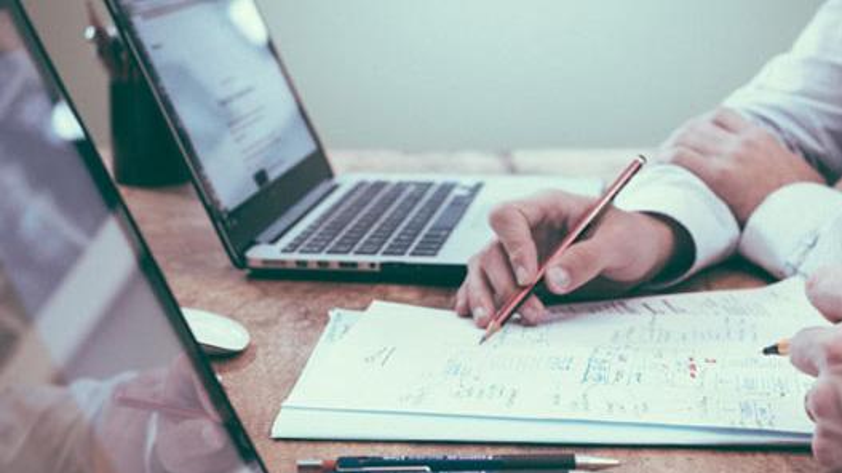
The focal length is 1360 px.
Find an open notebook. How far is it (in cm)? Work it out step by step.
Pixel: (561, 376)
Edges: (293, 390), (810, 381)
Apparent span = √((810 − 293)² + (390 − 381)²) = 517 px
Actual span ≈ 26.7 cm
Depth = focal length × actual span / apparent span = 1360 × 26.7 / 517 = 70.2 cm
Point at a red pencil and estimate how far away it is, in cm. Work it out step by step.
Pixel: (566, 245)
Edges: (480, 342), (643, 157)
Apparent span = √((643 − 480)² + (342 − 157)²) = 247 px
Actual span ≈ 14.3 cm
Depth = focal length × actual span / apparent span = 1360 × 14.3 / 247 = 78.7 cm
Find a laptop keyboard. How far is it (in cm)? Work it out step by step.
Pixel: (387, 219)
Edges: (283, 248), (478, 192)
Apparent span = √((478 − 283)² + (248 − 192)²) = 203 px
Actual span ≈ 14.0 cm
Depth = focal length × actual span / apparent span = 1360 × 14.0 / 203 = 93.8 cm
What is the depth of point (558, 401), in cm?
67.4
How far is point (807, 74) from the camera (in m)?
1.052
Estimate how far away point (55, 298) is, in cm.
53.1
